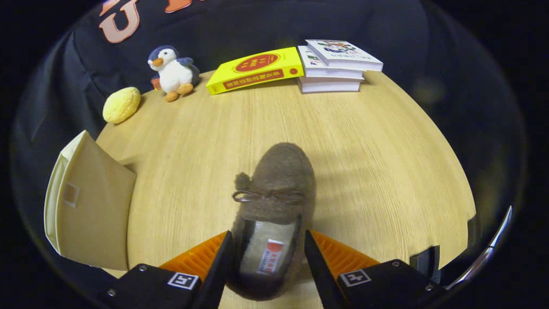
Estimate depth: the brown shoe at (273, 216). Give it in millimetres.
roughly 136 mm
What's the distance to point (130, 191) from the camera position, in millimetres?
roughly 269 mm
What is the distance between the camera and point (216, 55), in millimetres?
roughly 576 mm
What's the z-distance of point (394, 79) from the camera, in millimetres?
roughly 561 mm
How far does point (188, 46) lie from the point of view of this shot, in millimetres?
roughly 523 mm
Point (216, 55) is how far from the brown shoe at (273, 216), in millimetres?
roughly 714 mm
Straight-line distance, point (344, 278) to point (346, 202), in millimetres?
roughly 177 mm
Are the camera and point (344, 278) separated by more than 100 mm?
no
